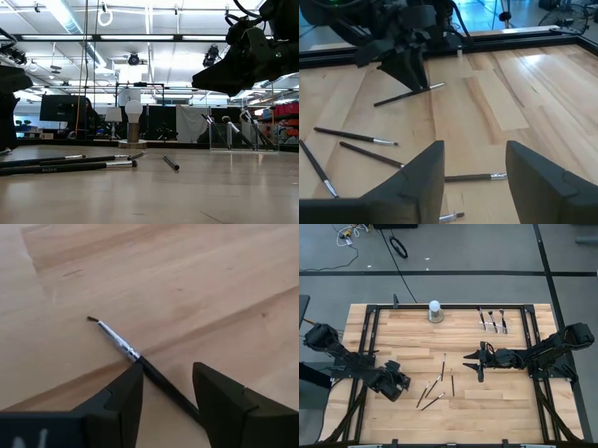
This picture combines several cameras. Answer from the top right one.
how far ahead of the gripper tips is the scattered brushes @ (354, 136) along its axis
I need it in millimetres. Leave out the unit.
200
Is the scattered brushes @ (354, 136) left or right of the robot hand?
left
